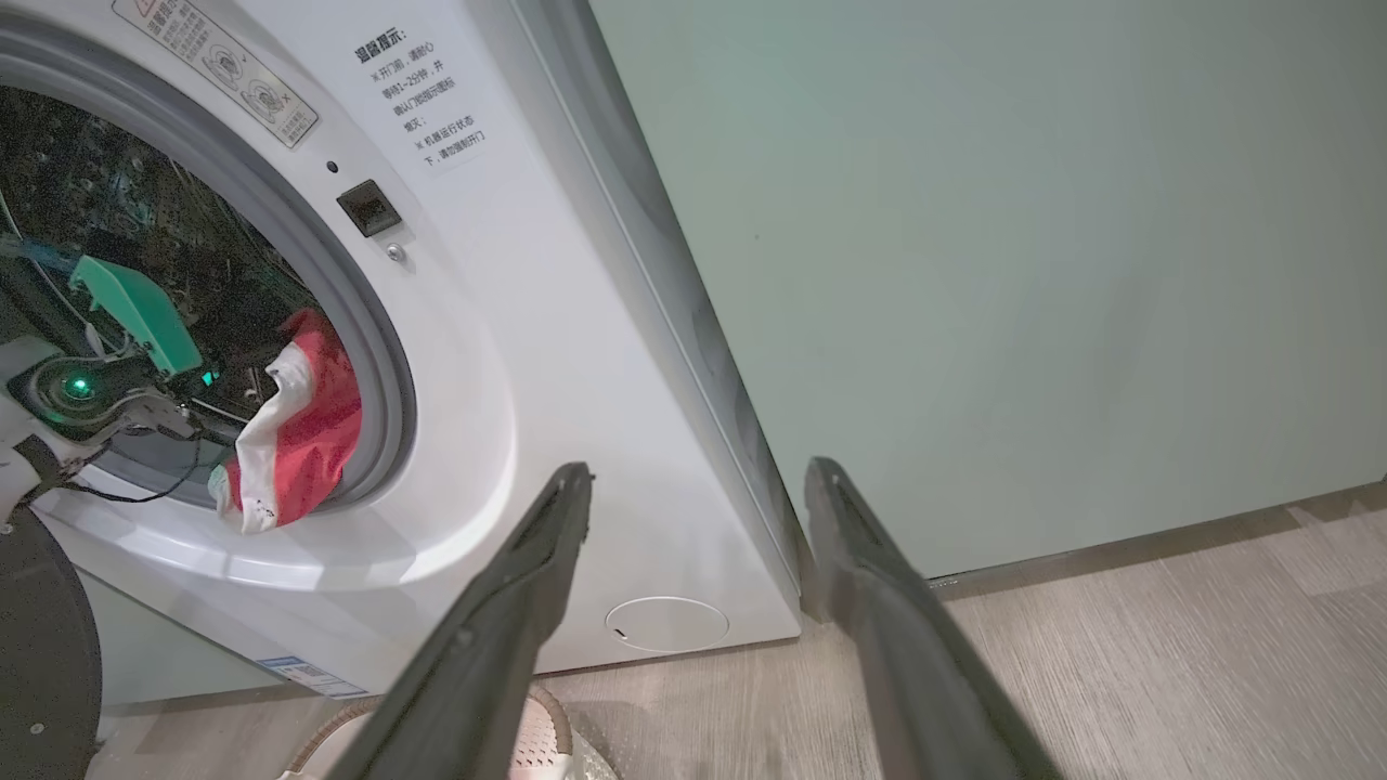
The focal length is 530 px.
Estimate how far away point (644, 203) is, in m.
0.249
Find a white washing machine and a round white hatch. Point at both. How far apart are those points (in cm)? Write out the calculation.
White washing machine: pixel (520, 380), depth: about 29.7 cm
Round white hatch: pixel (666, 622), depth: about 47.7 cm
Offset across the image: about 22.6 cm
Depth offset = 47.7 - 29.7 = 18.0 cm
Straight-line distance = sqrt(offset across the image^2 + depth offset^2) = sqrt(22.6^2 + 18.0^2) = 28.9 cm
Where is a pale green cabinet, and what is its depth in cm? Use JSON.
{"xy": [1029, 272], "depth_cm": 25.5}
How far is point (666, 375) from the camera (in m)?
0.295
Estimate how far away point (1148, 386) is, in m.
0.300
